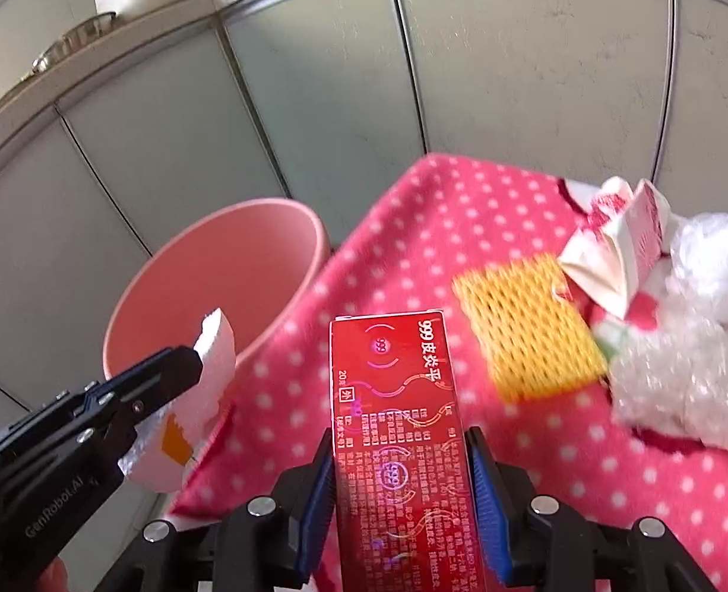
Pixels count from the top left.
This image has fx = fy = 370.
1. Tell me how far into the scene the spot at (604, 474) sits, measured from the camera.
~11.6cm.
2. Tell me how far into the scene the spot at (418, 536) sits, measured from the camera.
~8.2cm.
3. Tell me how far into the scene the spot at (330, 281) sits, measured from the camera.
~21.2cm.
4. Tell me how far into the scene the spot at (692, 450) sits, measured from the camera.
~10.4cm.
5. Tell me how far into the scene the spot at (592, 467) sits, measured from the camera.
~12.0cm.
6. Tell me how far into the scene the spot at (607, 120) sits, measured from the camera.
~39.8cm.
